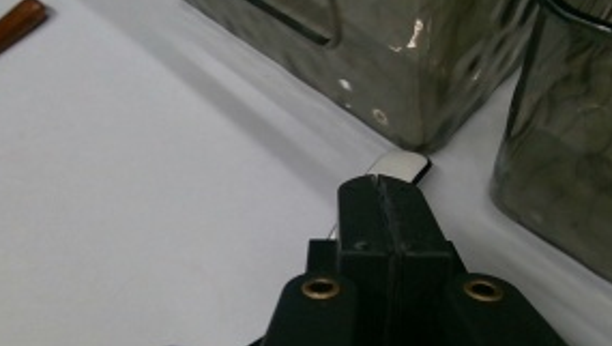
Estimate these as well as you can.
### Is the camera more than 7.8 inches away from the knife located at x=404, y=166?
nope

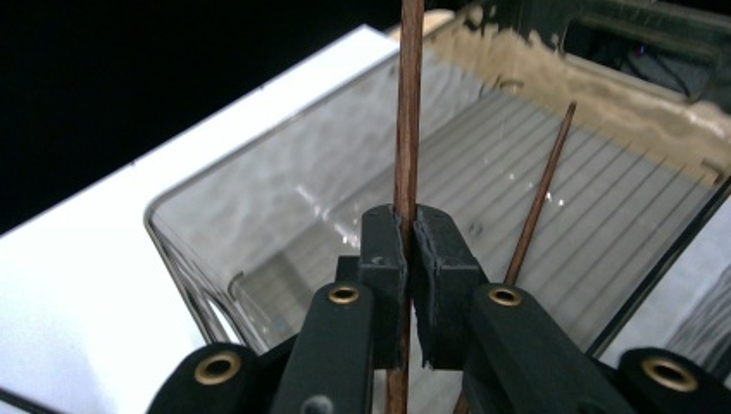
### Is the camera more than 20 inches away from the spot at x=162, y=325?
nope

